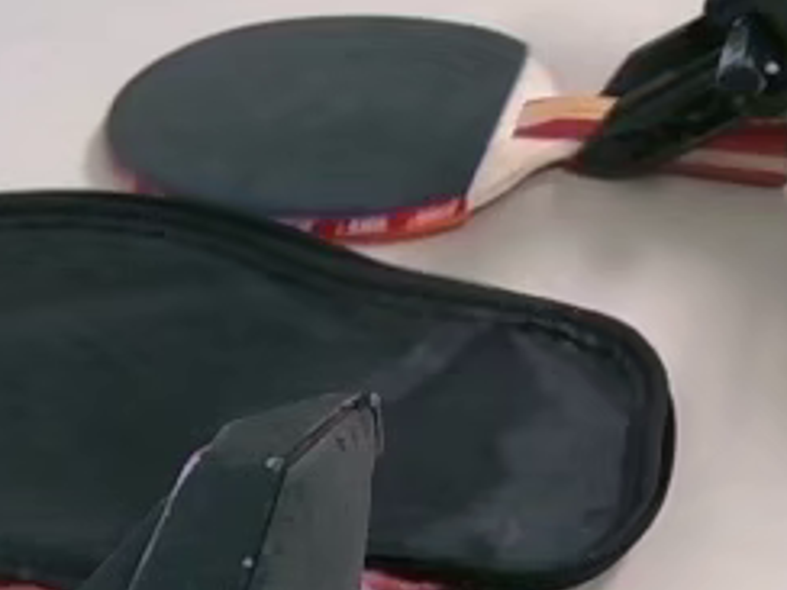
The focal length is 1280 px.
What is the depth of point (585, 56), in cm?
51.7
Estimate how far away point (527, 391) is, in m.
0.336
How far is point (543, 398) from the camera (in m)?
0.335
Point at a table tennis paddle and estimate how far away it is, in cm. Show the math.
Pixel: (337, 127)
Edge pixels: (108, 128), (595, 128)
Apparent size = 595 − 108 = 487 px
Physical size ≈ 17.4 cm
Distance = focal length × physical size / apparent size = 1280 × 17.4 / 487 = 45.7 cm
